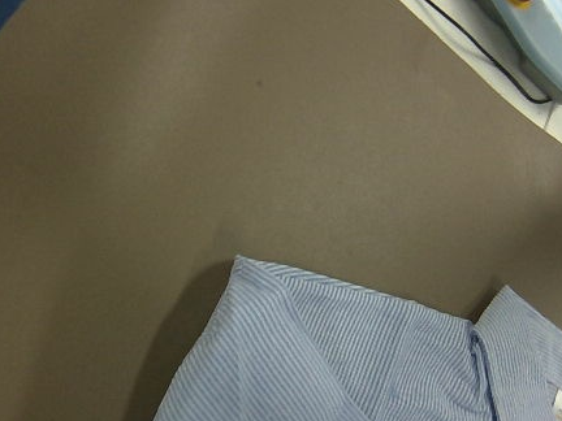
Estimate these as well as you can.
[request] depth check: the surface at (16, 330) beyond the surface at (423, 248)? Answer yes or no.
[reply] No.
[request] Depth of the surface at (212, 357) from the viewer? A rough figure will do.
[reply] 28 cm.
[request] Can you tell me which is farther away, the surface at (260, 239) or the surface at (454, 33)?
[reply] The surface at (454, 33).
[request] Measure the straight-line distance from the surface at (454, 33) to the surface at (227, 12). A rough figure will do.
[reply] 31 cm.
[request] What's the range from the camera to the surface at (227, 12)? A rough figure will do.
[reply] 34 cm.
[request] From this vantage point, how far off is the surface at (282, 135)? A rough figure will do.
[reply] 34 cm.
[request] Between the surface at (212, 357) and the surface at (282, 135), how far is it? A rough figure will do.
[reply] 13 cm.
